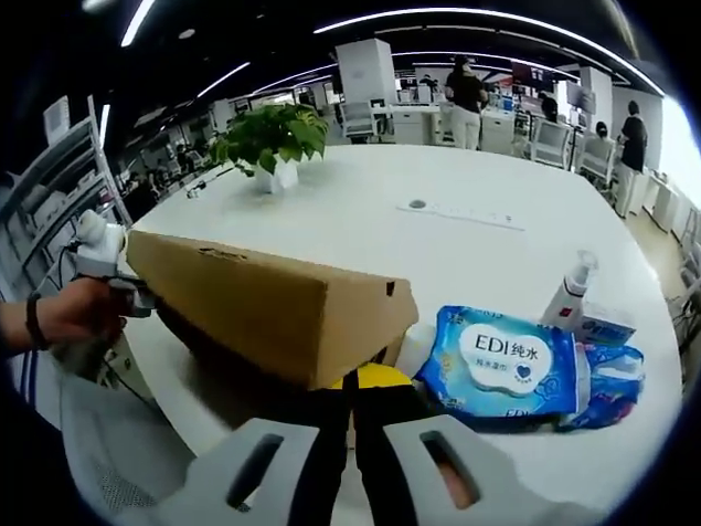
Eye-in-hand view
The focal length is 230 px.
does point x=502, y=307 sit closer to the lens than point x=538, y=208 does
Yes.
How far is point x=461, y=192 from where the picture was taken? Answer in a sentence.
The depth is 21 in.
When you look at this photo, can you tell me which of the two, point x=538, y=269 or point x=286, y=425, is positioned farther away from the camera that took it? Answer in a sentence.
Point x=538, y=269 sits farther back.
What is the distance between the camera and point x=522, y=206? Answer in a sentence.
I'd estimate 18 in.
